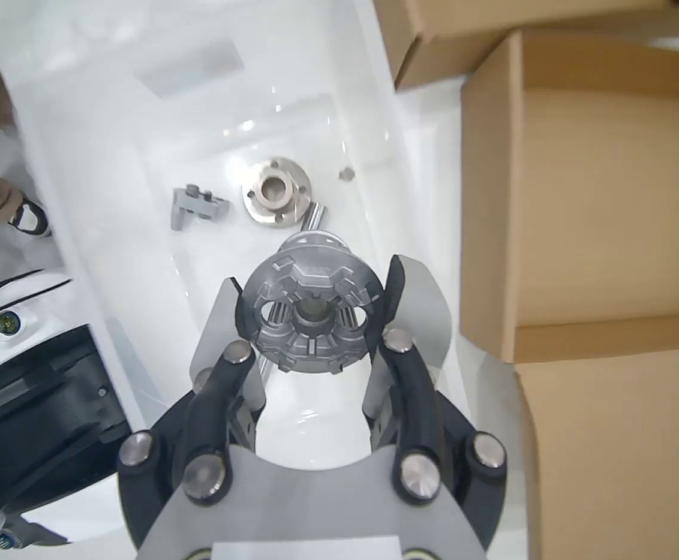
From the viewpoint of this photo, the small bracket at (197,206) is 0.224 m away.
In this image, the depth of the round grey cast hub at (311,309) is roughly 0.122 m.
From where the picture was taken, the point at (390,315) is about 0.102 m away.
The camera is separated from the point at (575,83) by 0.219 m.
The point at (240,102) appears at a camera distance of 0.223 m.
The camera sees the tiny nut at (344,175) at a depth of 0.240 m.
The small bracket at (197,206) and the round grey cast hub at (311,309) sit about 0.161 m from each other.
